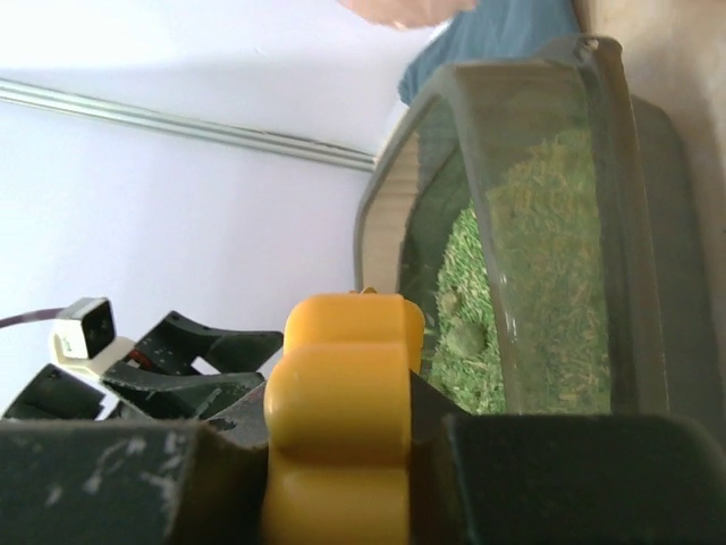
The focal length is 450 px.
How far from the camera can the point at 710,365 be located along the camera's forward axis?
158 millimetres

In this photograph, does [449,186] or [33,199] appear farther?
[33,199]

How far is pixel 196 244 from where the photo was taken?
2.960 feet

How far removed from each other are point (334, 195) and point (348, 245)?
0.117 metres

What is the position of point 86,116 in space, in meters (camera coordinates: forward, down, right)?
(0.873, -0.317, -0.548)

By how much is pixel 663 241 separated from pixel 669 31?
4.88 inches

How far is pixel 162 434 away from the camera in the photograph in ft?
0.113

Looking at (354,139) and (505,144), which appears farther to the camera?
(354,139)

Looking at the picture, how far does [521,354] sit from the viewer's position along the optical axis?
0.489ft

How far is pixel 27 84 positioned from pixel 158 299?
0.481 meters

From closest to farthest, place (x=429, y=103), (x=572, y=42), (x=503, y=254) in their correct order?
(x=503, y=254) → (x=572, y=42) → (x=429, y=103)

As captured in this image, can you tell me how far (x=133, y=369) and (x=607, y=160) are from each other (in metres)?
0.360

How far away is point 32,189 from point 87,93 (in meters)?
0.215

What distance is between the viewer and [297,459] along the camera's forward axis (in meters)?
0.061

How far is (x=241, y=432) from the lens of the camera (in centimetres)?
7.1

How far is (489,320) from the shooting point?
341 mm

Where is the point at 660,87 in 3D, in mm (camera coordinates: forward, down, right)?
(222, -95, 150)

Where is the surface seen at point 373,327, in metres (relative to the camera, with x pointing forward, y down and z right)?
(0.080, 0.009, 0.002)

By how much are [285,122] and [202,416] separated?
701mm

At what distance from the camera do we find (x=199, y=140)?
0.936 metres

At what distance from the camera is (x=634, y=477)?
3.3 cm

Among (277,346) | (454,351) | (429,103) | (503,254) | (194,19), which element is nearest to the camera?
(503,254)
